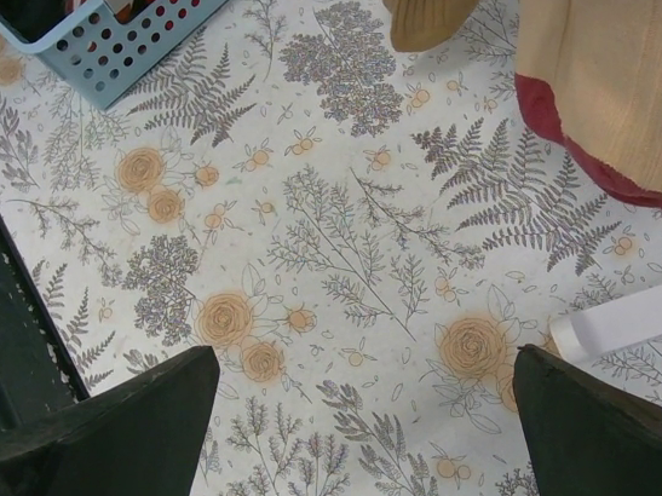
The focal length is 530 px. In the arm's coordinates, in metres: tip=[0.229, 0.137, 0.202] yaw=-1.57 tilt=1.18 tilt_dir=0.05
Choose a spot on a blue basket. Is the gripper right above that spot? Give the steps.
Blue basket: pixel (102, 53)
Spot straight below the gripper: (404, 409)
Gap right in the picture: about -0.218 m
Gap up in the picture: about 0.258 m
Picture right, in the arm's axes = (cos(yaw), sin(yaw)) = (cos(-1.57), sin(-1.57)) = (0.001, -1.000)
Picture up, in the arm's axes = (-sin(yaw), cos(yaw)) = (1.000, 0.001)
Move = gap right * picture right + gap up * picture up = -0.218 * (0.001, -1.000) + 0.258 * (1.000, 0.001) = (0.258, 0.218) m
Target = tip + move = (0.229, 0.137) + (0.258, 0.218) = (0.487, 0.355) m
Distance to move = sqrt(0.258^2 + 0.218^2) = 0.338 m
Lined up (within 0.02 m)? 0.338 >= 0.02, so no
